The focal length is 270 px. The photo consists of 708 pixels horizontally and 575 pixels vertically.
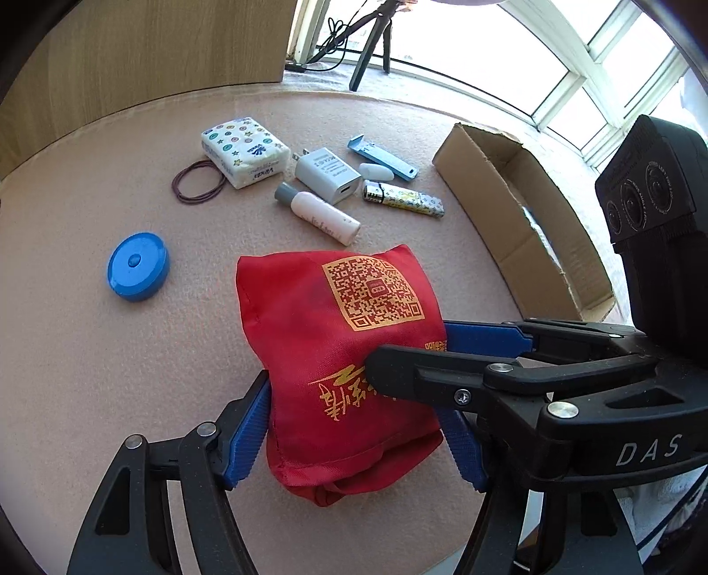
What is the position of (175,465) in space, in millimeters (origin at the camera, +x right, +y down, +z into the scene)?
(-55, 49, 58)

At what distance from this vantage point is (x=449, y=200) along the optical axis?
275 mm

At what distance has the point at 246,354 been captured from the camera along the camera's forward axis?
0.15m

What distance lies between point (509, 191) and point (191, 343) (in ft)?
0.93

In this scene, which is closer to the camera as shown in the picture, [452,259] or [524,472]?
[524,472]

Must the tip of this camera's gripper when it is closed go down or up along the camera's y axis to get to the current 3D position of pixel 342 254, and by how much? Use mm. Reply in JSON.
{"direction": "up", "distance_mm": 57}

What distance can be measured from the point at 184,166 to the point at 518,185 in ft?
1.43

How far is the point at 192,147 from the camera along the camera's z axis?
0.20m

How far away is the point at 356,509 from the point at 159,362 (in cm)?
15.3

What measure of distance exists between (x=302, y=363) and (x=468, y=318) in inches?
6.53

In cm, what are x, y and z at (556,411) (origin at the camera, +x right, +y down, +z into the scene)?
(4.2, 2.3, 4.2)

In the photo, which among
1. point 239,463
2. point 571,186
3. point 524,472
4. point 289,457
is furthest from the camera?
point 571,186

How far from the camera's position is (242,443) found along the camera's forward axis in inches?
2.88

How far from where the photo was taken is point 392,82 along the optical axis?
406 mm

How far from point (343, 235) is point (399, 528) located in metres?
0.21

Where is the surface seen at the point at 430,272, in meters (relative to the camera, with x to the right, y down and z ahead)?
(0.063, -0.025, 0.223)

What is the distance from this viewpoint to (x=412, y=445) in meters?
0.12

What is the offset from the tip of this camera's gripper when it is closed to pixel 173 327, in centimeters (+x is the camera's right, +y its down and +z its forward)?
(-11.5, -1.9, 1.4)

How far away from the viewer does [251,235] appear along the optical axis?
0.19 m

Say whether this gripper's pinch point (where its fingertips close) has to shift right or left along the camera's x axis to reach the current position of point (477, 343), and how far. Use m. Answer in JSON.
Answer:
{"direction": "right", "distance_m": 0.063}

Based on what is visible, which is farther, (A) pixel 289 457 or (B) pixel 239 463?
(A) pixel 289 457

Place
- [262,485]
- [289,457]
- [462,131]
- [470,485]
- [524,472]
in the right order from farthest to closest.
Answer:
[462,131]
[470,485]
[262,485]
[289,457]
[524,472]

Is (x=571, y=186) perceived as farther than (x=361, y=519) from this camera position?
Yes

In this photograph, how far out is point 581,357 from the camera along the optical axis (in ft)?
0.32

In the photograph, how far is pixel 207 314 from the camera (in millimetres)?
156

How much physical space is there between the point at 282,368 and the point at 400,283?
0.06m

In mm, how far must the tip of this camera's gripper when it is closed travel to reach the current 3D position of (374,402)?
29
